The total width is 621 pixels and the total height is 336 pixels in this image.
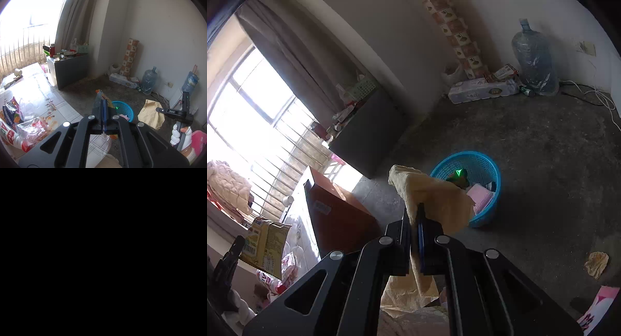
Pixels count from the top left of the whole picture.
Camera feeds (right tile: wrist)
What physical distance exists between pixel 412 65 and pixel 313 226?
47.97 inches

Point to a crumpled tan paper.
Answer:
(435,197)

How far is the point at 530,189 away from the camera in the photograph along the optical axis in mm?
521

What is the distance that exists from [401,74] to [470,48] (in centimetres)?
54.9

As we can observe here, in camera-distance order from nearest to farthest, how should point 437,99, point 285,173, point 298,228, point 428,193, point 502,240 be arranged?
point 428,193 → point 298,228 → point 502,240 → point 437,99 → point 285,173

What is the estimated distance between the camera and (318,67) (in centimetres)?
91.6

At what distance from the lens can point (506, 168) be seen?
640mm

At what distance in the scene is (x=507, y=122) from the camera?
757 mm

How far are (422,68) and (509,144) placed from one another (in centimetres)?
90.3

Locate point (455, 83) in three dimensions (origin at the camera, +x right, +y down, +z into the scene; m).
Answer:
(0.341, -0.717, 1.121)

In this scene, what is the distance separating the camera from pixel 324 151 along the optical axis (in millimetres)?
2176

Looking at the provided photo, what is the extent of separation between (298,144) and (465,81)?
89.04 inches

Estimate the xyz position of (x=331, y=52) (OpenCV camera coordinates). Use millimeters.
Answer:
(-688, -999, 922)

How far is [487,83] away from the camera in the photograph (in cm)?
89.0

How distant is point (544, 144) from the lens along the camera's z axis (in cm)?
56.1

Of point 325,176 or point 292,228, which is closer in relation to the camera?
point 292,228

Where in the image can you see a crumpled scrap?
[598,263]

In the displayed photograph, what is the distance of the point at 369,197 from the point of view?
3.612 feet

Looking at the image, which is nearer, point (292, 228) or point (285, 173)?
point (292, 228)

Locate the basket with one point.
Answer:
(486, 201)
